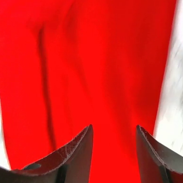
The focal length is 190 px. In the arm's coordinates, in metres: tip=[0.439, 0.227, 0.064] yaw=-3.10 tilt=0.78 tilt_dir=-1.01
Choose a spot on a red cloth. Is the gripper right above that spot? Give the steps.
Red cloth: at (84, 62)
Spot straight below the gripper: (134, 116)
Error right in the image ≈ -0.058 m
Error up in the image ≈ 0.055 m
Image right, in the arm's axes = (cos(yaw), sin(yaw)) = (cos(-3.10), sin(-3.10)) = (-0.999, -0.042)
Image up, in the arm's axes = (-sin(yaw), cos(yaw)) = (0.042, -0.999)
Move = error right · image right + error up · image up = -0.058 · (-0.999, -0.042) + 0.055 · (0.042, -0.999) = (0.060, -0.053) m
Target = tip + move = (0.439, 0.227) + (0.060, -0.053) = (0.499, 0.174) m
Length of the move = √(0.060² + (-0.053)²) = 0.080 m
Lined up (within 0.02 m)? 0.080 ≥ 0.02, so no
